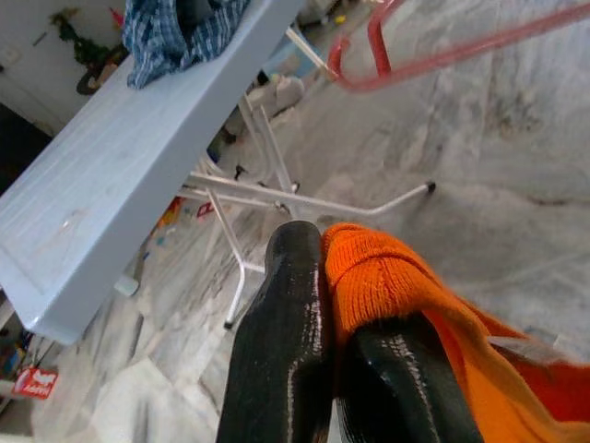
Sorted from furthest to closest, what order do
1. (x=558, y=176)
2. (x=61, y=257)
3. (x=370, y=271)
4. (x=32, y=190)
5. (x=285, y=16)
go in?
(x=558, y=176) > (x=32, y=190) > (x=285, y=16) > (x=61, y=257) > (x=370, y=271)

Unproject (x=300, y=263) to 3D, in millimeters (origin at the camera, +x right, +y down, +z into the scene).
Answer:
(0, 8, 68)

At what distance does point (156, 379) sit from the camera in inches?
50.17

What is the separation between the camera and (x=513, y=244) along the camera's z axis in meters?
0.847

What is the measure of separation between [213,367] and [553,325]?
2.976 feet

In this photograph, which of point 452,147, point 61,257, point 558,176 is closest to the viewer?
point 61,257

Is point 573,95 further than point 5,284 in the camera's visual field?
Yes

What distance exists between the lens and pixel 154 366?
4.315ft

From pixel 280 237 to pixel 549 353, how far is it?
10.7cm

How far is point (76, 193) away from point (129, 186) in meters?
0.174

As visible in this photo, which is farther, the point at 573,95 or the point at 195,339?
the point at 195,339

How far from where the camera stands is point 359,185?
122.4cm

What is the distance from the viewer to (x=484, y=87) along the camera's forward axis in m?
1.158

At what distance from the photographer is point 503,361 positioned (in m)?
0.085

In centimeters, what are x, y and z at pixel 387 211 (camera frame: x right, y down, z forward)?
(23.7, -2.0, 100.3)

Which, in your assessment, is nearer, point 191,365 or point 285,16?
point 285,16

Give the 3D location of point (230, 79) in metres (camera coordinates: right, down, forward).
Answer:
(-0.085, -0.170, 0.457)

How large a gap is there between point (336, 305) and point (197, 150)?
402 millimetres

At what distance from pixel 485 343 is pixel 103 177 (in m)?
0.506

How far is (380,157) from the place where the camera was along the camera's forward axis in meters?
1.246

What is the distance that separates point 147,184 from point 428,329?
38.9 centimetres

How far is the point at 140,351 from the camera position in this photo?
141.3 cm

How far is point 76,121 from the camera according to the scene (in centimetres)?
90.8
